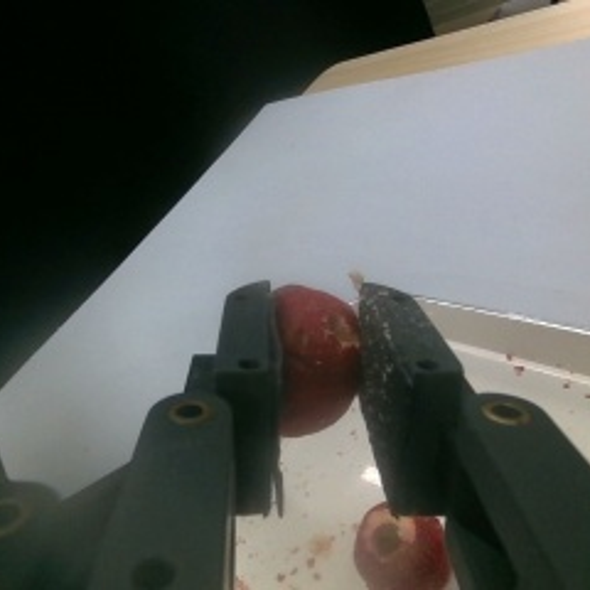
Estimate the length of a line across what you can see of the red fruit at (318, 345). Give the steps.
Physical size ≈ 2.6 cm
Endpoints: (315, 292), (323, 429)
Size in the image = √((323 − 315)² + (429 − 292)²) = 137 px
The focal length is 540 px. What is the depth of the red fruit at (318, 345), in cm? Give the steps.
Distance from the camera = focal length × physical size ÷ size in the image = 540 × 2.6 ÷ 137 = 10.2 cm
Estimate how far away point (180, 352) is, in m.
0.36
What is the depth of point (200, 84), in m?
1.21
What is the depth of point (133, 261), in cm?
51.9
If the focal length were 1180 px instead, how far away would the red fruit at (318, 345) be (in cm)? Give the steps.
Distance from the camera = focal length × physical size ÷ size in the image = 1180 × 2.6 ÷ 137 = 22.4 cm
